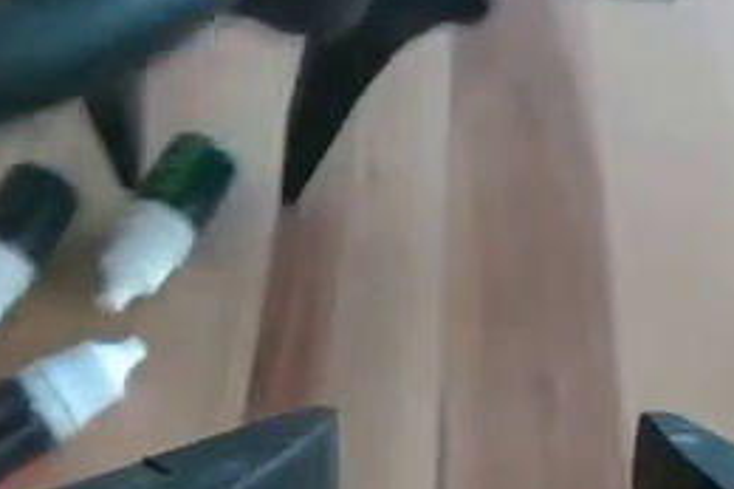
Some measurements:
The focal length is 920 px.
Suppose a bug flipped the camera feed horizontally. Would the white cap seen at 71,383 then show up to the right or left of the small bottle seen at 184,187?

Right.

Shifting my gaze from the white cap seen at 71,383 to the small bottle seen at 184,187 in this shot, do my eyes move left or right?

Right.

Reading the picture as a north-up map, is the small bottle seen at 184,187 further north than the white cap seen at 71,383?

Yes.

